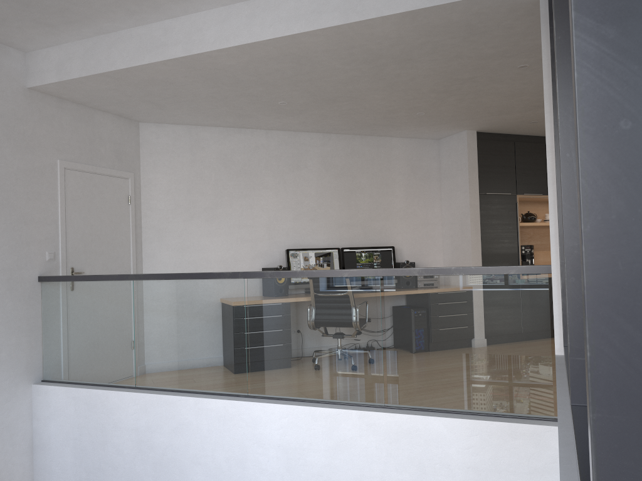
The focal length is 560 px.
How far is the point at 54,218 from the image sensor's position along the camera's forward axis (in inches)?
194

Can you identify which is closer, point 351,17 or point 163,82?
point 351,17

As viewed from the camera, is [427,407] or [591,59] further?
[427,407]

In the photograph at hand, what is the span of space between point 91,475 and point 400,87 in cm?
418

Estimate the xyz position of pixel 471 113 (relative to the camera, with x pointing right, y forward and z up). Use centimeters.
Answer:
(165, 610, 139)

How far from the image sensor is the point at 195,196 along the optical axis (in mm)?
6205

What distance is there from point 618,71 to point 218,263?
5752 millimetres

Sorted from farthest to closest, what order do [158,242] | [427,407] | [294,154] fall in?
[294,154] > [158,242] > [427,407]

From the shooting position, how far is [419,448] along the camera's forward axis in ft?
11.1

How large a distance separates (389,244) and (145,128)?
3.24m

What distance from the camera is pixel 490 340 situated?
334cm

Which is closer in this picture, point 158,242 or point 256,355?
point 256,355

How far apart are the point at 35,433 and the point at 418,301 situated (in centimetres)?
342

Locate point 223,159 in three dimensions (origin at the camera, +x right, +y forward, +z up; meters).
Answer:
(-1.11, 6.34, 0.93)

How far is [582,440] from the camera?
60.9 inches

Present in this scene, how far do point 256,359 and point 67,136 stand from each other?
283 centimetres

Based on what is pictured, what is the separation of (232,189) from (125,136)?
4.19ft

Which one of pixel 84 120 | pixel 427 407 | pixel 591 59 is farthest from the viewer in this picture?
pixel 84 120

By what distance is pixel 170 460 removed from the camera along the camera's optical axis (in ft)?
13.5

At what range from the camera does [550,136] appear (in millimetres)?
3131

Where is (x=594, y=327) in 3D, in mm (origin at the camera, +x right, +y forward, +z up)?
(378, 770, -121)

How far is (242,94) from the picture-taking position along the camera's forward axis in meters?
5.12

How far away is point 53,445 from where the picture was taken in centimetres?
455
